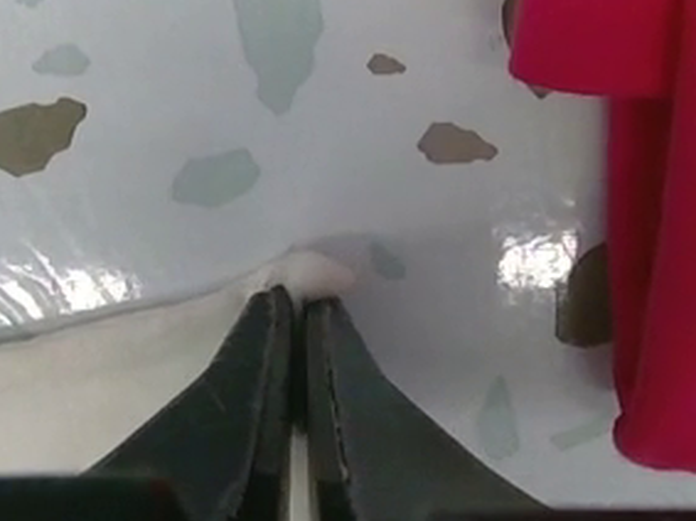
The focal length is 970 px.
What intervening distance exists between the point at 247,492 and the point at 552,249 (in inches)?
3.34

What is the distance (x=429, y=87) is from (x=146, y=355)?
63mm

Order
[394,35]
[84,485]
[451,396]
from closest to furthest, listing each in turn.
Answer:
1. [84,485]
2. [394,35]
3. [451,396]

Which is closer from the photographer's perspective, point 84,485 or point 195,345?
point 84,485

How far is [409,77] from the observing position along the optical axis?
139 mm

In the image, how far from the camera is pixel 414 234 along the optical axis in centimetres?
14.8

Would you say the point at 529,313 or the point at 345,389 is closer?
the point at 345,389

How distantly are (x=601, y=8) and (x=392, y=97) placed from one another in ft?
0.117

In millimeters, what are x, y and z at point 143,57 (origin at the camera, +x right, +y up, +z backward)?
(-30, 30, -140)

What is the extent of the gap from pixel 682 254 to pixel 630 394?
0.024m

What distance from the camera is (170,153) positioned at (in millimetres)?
145

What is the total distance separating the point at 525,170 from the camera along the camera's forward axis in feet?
0.473

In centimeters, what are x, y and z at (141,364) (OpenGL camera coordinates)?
(-3.4, -1.7, -15.8)

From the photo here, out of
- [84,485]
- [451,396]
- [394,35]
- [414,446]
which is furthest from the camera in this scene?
[451,396]

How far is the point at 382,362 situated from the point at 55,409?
55 millimetres

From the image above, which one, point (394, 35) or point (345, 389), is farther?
point (394, 35)

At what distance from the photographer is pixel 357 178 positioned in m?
0.145

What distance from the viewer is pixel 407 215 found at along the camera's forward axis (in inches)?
5.80

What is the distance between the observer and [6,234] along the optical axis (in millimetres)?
151

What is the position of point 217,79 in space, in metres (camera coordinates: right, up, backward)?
(-0.019, 0.027, -0.140)

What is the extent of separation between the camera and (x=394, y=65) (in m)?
0.139

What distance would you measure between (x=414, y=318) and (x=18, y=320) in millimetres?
64

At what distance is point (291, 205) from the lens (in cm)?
14.7
